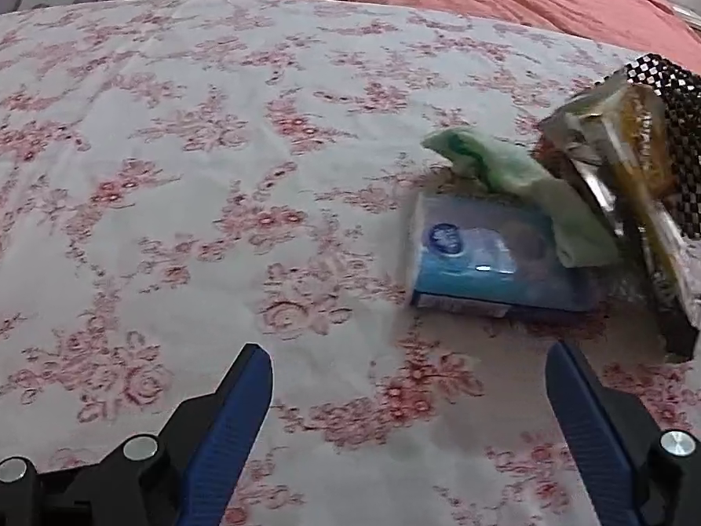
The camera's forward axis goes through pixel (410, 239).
Please provide the camera-relative position of the blue tissue pack as an (x, y, z) triple in cm, using the convention x right, y down, z forward.
[2.9, 1.2, 19.0]
